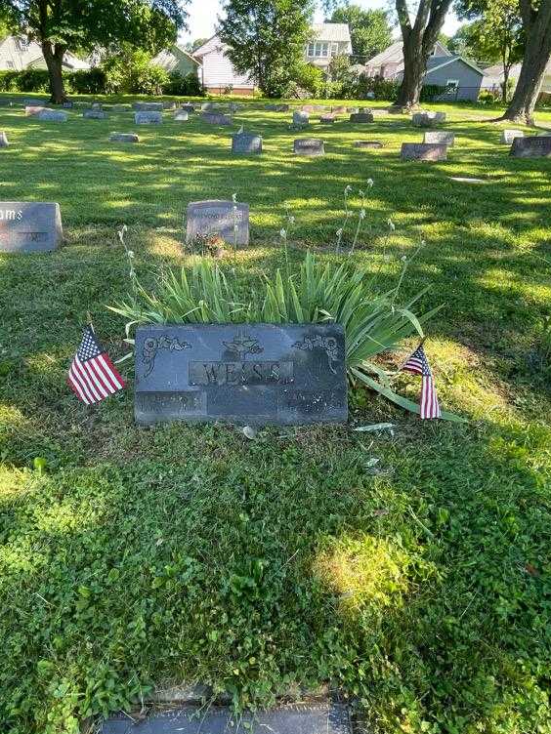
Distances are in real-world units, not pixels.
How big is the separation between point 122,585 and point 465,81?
57.3 m

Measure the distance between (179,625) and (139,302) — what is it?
2.67 metres

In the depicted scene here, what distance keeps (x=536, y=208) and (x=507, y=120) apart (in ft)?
41.3

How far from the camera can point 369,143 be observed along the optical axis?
12190 mm

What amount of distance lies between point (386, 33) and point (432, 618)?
270ft

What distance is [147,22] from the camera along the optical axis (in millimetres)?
22613

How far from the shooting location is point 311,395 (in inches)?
108

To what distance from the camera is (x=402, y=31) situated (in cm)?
2181

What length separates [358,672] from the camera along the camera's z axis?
175cm

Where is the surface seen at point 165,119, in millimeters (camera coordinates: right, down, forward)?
(-4394, -9905, 18658)

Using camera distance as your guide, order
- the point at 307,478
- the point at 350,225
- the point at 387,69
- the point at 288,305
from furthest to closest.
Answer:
1. the point at 387,69
2. the point at 350,225
3. the point at 288,305
4. the point at 307,478

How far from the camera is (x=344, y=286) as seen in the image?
3.09m

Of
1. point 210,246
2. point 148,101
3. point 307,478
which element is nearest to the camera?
point 307,478

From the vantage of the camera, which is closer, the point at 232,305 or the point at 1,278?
the point at 232,305

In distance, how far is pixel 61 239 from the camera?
5.13 meters

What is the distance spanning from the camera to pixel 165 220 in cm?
607

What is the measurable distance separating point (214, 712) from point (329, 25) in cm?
6770

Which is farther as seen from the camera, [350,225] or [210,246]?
[350,225]

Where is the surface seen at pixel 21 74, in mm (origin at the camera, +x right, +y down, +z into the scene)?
(-19213, -22187, 34557)

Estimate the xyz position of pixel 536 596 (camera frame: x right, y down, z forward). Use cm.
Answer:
(99, 87, 202)

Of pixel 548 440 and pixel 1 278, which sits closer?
pixel 548 440

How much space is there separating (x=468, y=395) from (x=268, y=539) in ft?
5.42

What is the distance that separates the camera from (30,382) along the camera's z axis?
304 centimetres
